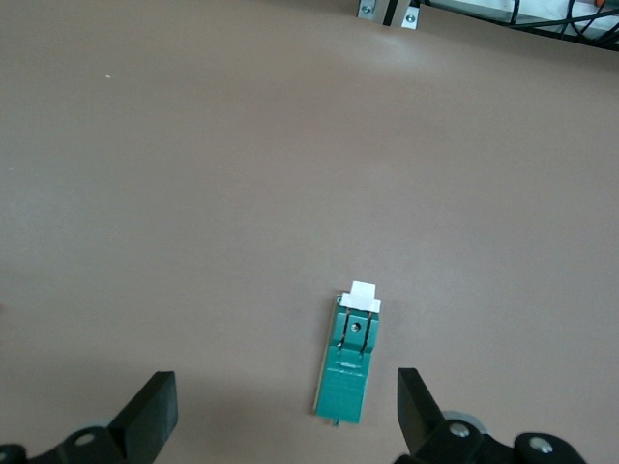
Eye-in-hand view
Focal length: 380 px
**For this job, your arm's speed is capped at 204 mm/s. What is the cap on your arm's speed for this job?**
My arm's speed is capped at 204 mm/s.

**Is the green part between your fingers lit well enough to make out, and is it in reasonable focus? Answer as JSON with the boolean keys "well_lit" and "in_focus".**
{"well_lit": true, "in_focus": true}

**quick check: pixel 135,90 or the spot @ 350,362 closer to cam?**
the spot @ 350,362

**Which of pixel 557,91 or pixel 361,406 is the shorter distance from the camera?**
pixel 361,406

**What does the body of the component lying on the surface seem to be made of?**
Its body seems to be made of plastic.

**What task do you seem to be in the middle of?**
I seem to be moving in to pick up a small component from a flat surface, with my gripper open.

